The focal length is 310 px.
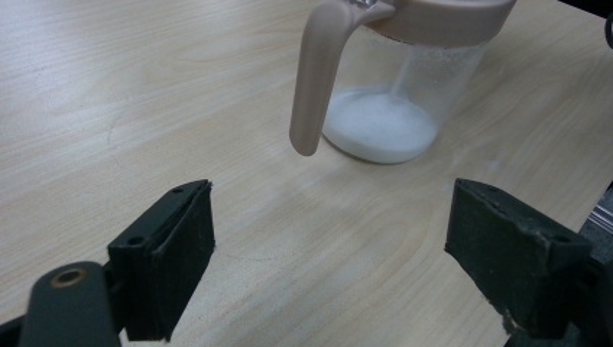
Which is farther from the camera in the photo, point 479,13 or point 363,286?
point 363,286

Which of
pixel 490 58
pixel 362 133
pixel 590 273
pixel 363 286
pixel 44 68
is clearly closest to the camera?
pixel 590 273

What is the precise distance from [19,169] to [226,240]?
4.58 inches

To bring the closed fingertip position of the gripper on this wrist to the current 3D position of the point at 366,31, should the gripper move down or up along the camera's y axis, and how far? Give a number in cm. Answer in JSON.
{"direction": "up", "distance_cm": 6.8}

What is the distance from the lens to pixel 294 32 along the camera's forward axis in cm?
28.2

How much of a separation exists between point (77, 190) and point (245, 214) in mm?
86

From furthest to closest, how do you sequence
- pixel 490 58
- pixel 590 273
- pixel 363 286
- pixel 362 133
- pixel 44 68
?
pixel 490 58 → pixel 44 68 → pixel 362 133 → pixel 363 286 → pixel 590 273

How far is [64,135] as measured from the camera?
17.9 centimetres

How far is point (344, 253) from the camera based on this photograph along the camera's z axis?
0.151m

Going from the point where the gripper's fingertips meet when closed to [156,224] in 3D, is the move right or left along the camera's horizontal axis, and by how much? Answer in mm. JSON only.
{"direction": "left", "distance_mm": 43}

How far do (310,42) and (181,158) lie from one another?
102 mm

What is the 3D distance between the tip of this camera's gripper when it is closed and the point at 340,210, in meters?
0.054

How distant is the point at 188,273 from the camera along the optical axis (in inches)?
3.14

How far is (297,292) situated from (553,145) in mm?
208

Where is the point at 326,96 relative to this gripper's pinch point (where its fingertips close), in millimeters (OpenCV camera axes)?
(-2, -40, 17)

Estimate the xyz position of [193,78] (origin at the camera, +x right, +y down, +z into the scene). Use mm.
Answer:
(-81, -68, 224)

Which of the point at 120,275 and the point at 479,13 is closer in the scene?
the point at 120,275

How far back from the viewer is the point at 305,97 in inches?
5.25

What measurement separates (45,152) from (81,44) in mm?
114

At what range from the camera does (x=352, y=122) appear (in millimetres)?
172

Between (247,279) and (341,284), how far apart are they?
4.2 cm

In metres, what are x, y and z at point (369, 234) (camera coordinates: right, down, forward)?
(0.032, 0.031, 0.159)

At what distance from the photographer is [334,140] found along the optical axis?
18.9 cm

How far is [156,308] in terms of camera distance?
65 millimetres

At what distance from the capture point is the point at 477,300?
14.3 cm

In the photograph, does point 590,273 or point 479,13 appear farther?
point 479,13

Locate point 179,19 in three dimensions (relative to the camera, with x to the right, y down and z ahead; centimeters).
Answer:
(-11.2, -13.7, 27.6)
